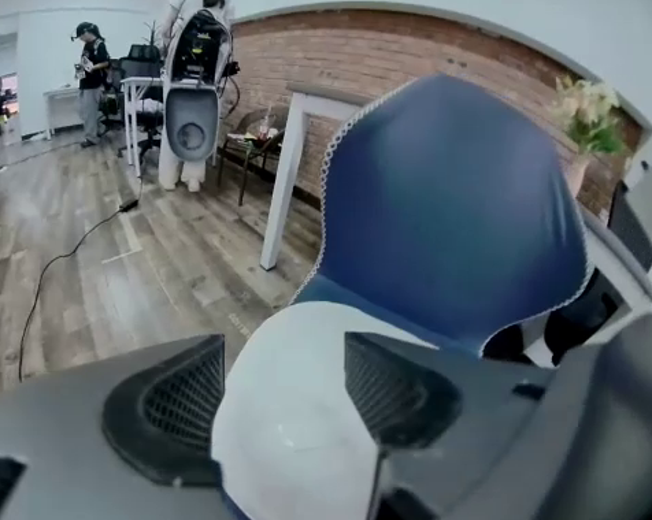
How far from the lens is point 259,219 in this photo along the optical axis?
1244 mm

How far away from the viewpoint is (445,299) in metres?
0.338

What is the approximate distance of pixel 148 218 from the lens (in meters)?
0.890

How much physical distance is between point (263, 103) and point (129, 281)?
169.4cm

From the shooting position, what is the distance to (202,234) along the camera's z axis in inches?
38.07

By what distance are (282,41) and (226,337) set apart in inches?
79.37

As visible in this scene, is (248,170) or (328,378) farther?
(248,170)

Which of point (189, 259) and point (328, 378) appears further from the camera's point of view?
point (189, 259)

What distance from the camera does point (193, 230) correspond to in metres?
0.966

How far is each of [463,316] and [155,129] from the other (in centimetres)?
246.8

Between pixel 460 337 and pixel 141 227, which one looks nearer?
pixel 460 337

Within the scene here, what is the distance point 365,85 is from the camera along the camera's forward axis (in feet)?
3.359

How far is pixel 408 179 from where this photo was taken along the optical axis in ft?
0.892

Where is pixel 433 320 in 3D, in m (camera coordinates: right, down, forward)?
(0.193, 0.111, 0.363)

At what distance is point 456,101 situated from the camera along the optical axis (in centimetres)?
24.2

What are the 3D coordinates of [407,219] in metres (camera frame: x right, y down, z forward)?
(0.118, -0.056, 0.294)

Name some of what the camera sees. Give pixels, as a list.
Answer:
- cushion (296, 429)

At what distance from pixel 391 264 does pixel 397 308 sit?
0.090m
